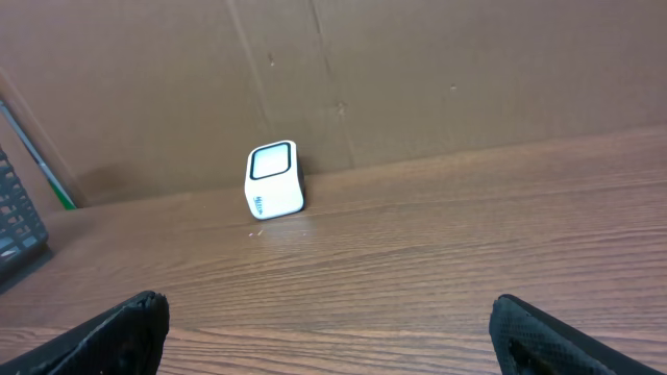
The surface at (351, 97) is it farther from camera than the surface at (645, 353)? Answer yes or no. yes
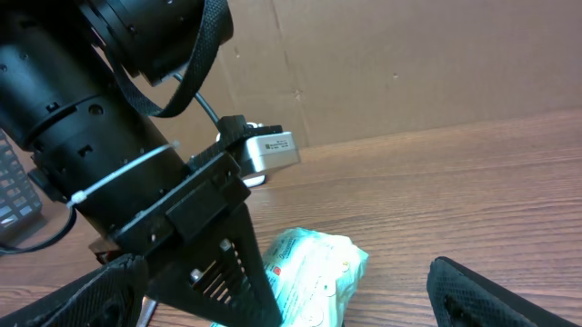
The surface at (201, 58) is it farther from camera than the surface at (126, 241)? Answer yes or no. yes
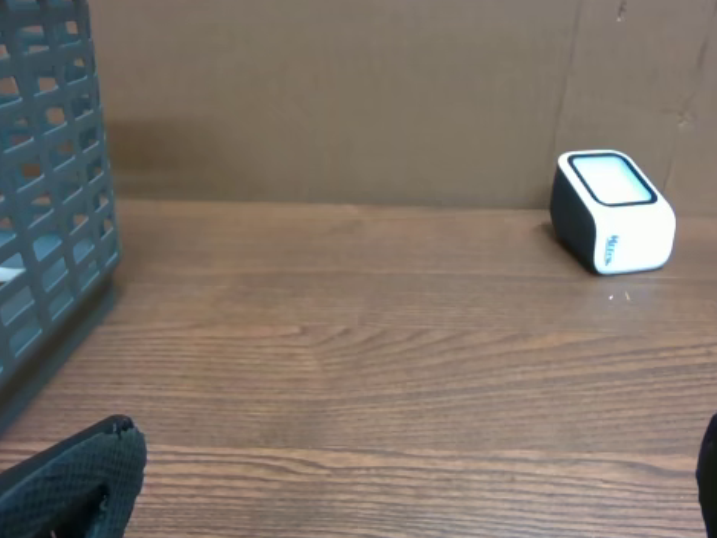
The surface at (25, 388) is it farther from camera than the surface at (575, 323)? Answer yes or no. no
